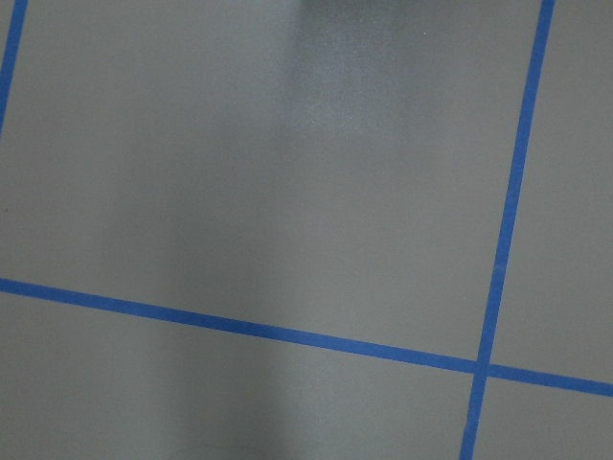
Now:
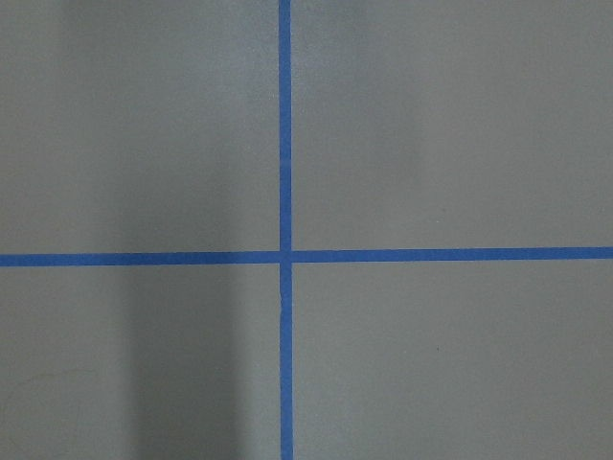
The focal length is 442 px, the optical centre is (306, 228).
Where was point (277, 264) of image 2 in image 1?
[471, 375]
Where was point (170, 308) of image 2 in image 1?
[352, 400]
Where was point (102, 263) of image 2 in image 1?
[288, 340]
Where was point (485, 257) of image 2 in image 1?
out of view
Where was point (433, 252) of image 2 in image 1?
out of view
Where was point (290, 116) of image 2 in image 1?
[514, 220]
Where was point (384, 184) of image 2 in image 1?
[599, 310]
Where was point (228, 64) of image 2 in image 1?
[459, 152]
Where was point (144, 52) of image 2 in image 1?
[371, 122]
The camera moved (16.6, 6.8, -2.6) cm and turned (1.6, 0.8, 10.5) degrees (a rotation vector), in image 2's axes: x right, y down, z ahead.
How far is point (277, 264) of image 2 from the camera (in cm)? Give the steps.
In image 1: (471, 375)
Lens distortion: small
Without the rotation = (471, 375) rotated by (-1.6, -0.8, -10.5) degrees = (491, 356)
Parallax in x = 491 - 277 = 214 px
Pixels from centre = 491 - 306 = 185 px
Depth = (focal length * move right - pixels from centre * move ahead) / parallax = (442 * 16.6 - 185 * (-2.6)) / 214 = (7337.2 - (-481)) / 214 = 7818.2 / 214 = 36.5 cm
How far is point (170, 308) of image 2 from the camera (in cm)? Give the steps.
In image 1: (352, 400)
Lens distortion: small
Without the rotation = (352, 400) rotated by (-1.6, -0.8, -10.5) degrees = (378, 403)
Parallax in x = 378 - 170 = 208 px
Pixels from centre = 378 - 306 = 72 px
Depth = (focal length * move right - pixels from centre * move ahead) / parallax = (442 * 16.6 - 72 * (-2.6)) / 208 = (7337.2 - (-187.2)) / 208 = 7524.4 / 208 = 36.2 cm
